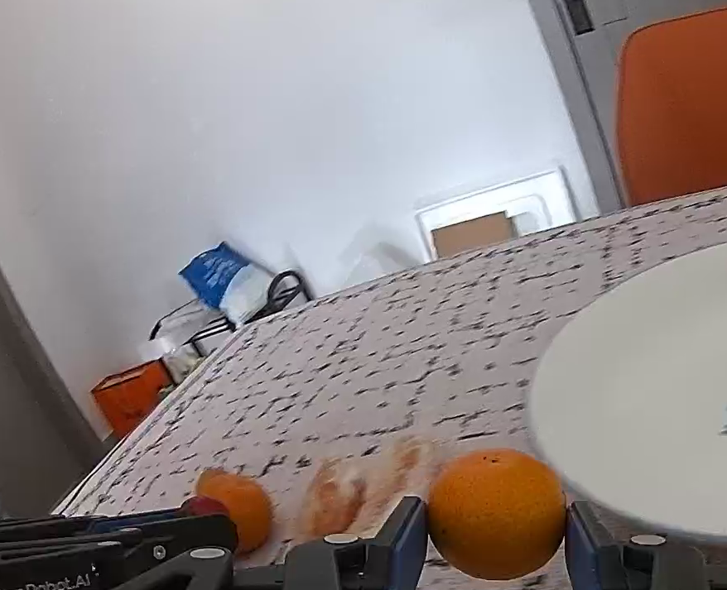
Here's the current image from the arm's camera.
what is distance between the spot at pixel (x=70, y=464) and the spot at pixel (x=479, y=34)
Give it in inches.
Best guess: 98.7in.

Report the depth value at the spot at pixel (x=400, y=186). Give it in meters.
It's roughly 1.889m from the lens.

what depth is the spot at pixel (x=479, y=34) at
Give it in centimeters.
About 160.8cm from the camera.

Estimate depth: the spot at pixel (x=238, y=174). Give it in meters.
Approximately 2.082m.

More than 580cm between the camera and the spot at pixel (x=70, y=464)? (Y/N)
N

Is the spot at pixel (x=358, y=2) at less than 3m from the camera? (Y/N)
Y

